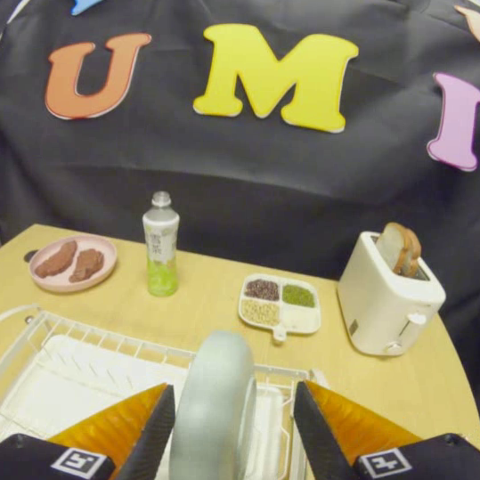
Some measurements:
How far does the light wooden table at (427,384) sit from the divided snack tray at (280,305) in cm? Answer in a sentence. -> The vector from the divided snack tray to the light wooden table has a length of 36.7 cm.
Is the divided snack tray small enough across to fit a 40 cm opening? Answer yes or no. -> Yes
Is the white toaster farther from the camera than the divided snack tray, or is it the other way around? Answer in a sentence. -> Between the divided snack tray and the white toaster, the one that lies farther from the camera is the divided snack tray.
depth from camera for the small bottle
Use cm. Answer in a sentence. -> From where the picture was taken, the small bottle is about 49.1 cm away.
